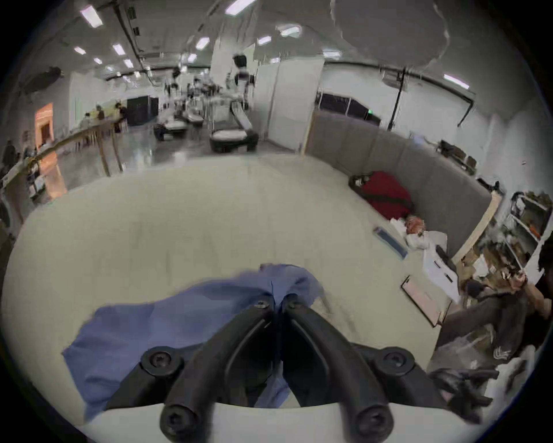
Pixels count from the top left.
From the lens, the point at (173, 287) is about 20.4 cm away.
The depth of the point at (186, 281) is 21.9 cm.
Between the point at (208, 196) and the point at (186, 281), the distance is 23.4 cm.
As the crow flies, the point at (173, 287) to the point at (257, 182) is 37.9 cm.
